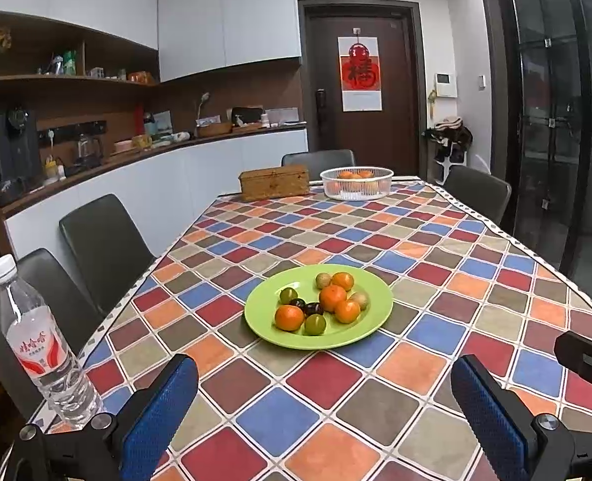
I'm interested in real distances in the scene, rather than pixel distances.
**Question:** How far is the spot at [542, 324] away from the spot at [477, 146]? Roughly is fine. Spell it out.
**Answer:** Two hundred three centimetres.

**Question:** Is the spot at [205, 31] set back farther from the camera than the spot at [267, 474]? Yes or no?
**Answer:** Yes.

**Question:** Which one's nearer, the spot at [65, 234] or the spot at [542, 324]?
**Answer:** The spot at [542, 324].

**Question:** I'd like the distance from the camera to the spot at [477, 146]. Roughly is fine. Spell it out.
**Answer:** One hundred ninety-two centimetres.

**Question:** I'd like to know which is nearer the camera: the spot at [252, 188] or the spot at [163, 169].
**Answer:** The spot at [252, 188].

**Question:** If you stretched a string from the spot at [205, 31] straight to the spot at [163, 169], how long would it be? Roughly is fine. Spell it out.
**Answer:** One hundred four centimetres.

